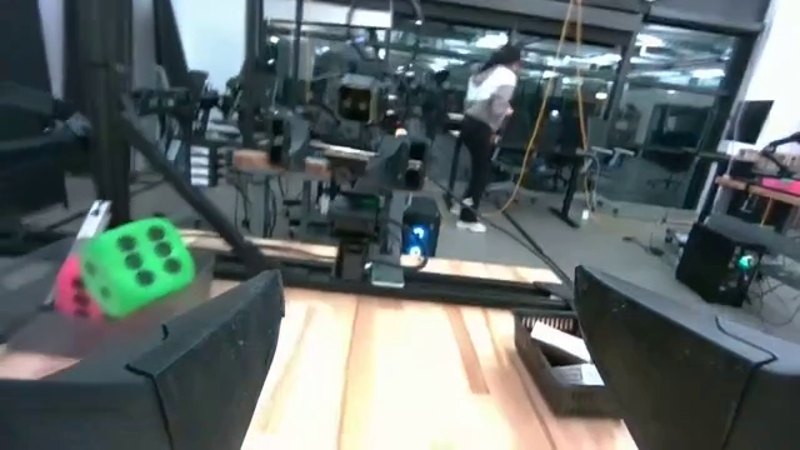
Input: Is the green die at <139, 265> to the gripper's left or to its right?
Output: My answer: left.
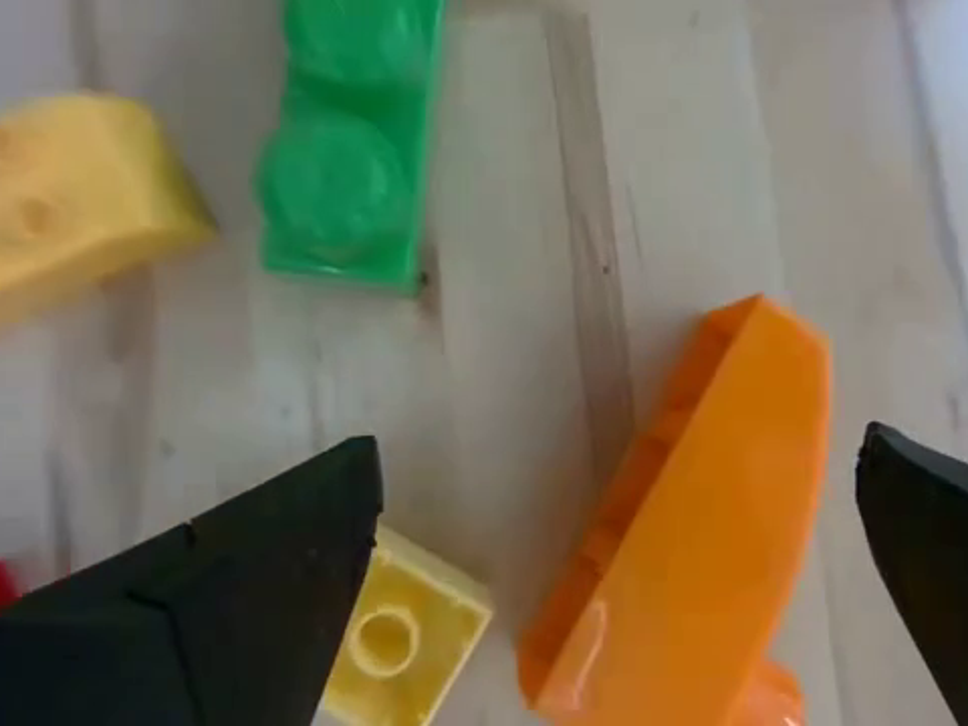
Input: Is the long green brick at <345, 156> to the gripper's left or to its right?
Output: My answer: left.
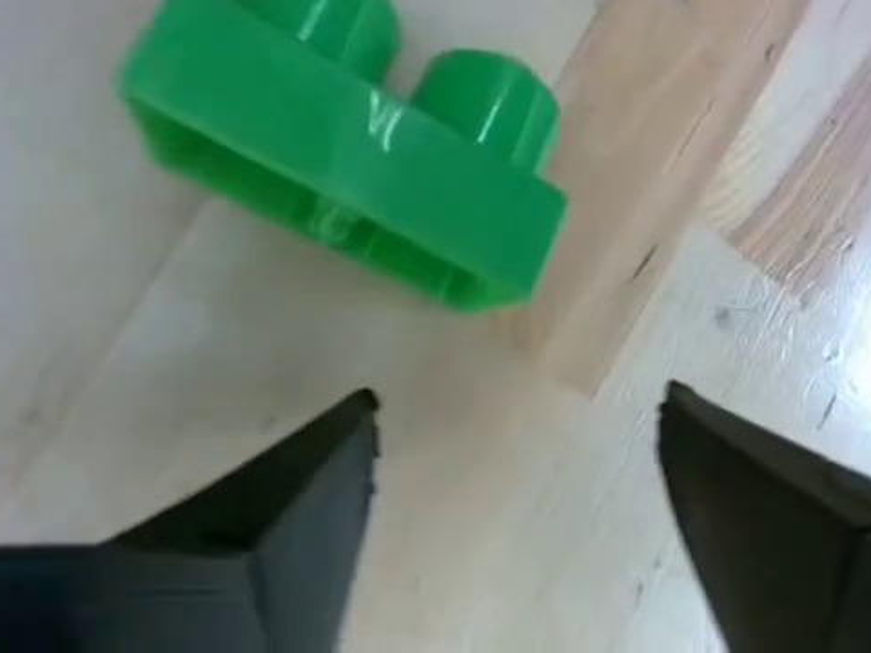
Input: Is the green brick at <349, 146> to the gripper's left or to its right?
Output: My answer: left.
